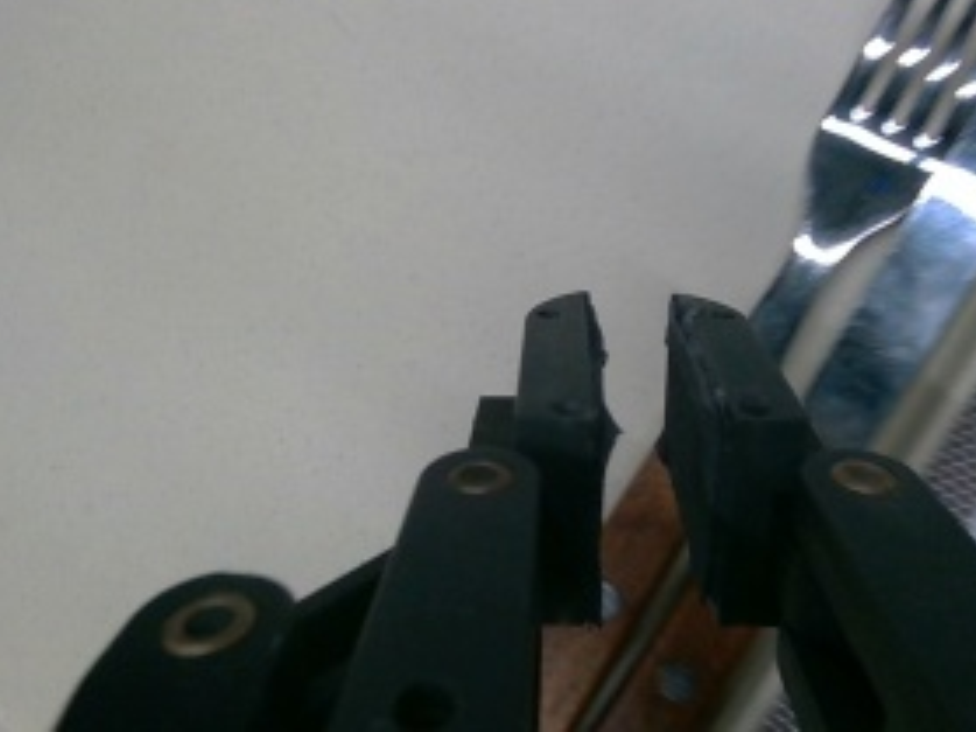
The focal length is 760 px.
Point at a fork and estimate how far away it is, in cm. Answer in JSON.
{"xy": [925, 75], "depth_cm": 14.3}
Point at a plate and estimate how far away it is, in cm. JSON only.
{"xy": [250, 134], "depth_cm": 18.0}
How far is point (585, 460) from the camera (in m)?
0.07
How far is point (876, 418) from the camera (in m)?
0.13
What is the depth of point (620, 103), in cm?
15.8
